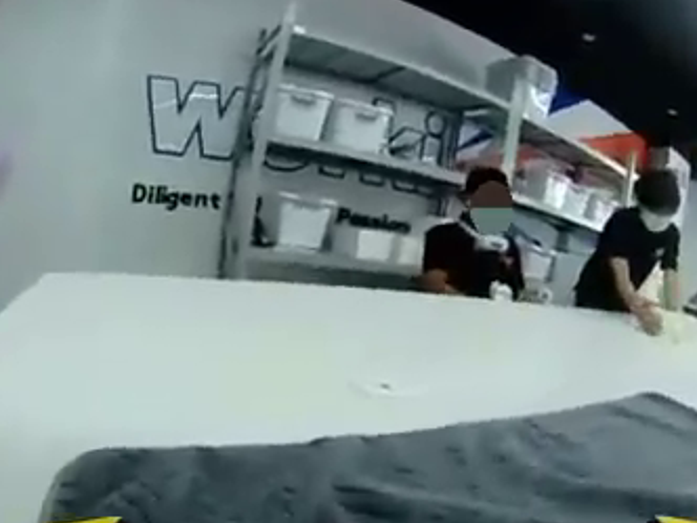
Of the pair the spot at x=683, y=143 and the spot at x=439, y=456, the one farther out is the spot at x=683, y=143.
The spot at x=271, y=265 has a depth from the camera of 2.66 meters.
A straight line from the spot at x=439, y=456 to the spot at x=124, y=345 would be 0.37 meters long.
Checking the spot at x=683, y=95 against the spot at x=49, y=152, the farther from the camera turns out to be the spot at x=683, y=95.
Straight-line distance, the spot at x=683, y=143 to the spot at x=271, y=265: 4.82 meters.
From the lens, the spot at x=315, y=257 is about 2.22 meters away.
